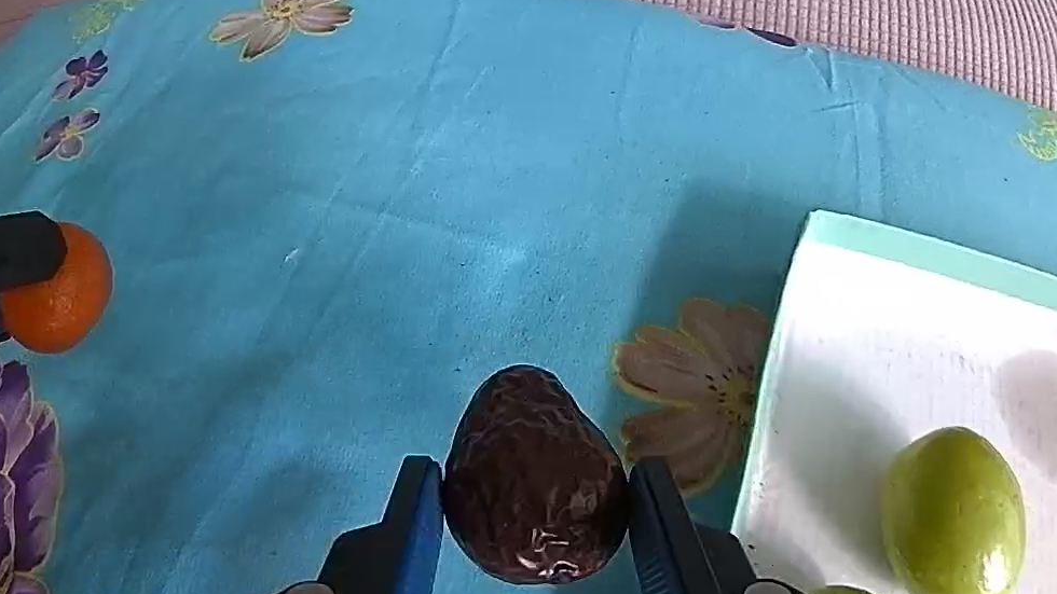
For someone facing the lens head-on, which arm, right or left, could reach the small orange at column 49, row 316 without crossing their body?
Right.
After rotating the image 180 degrees, would the small orange at column 49, row 316 be shown higher than the large wrinkled brown fruit at column 534, row 486?
No.
Compared with the small orange at column 49, row 316, does the large wrinkled brown fruit at column 534, row 486 have more room between it and the photo's top edge?
Yes.
If the camera photo were rotated 180 degrees, which side of the large wrinkled brown fruit at column 534, row 486 would the small orange at column 49, row 316 appear on: right or left?
Right.
